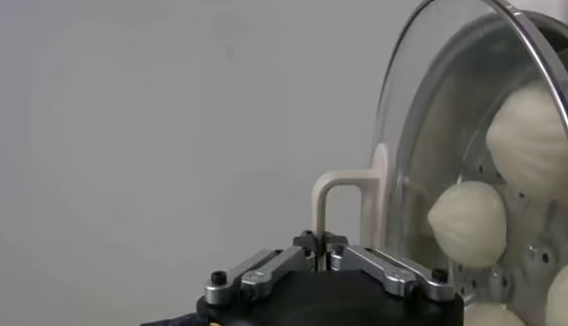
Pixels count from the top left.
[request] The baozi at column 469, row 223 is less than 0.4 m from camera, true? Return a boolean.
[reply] true
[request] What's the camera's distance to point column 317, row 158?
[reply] Approximately 0.562 m.
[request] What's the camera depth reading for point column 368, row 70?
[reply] Point column 368, row 70 sits about 0.538 m away.
